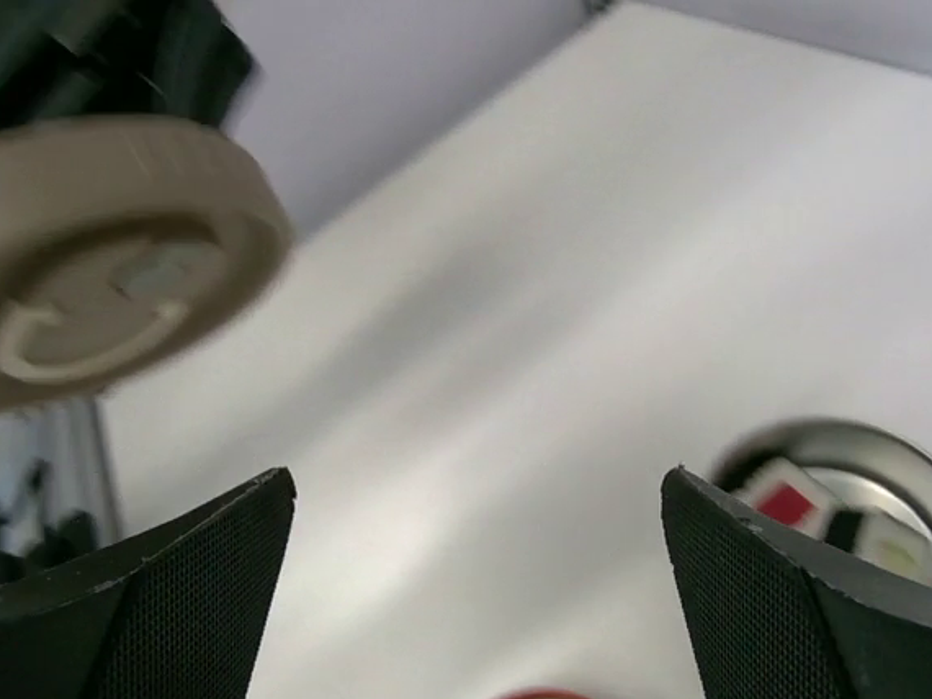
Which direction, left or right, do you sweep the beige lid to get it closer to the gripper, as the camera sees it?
right
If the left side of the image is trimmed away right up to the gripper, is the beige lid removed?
yes
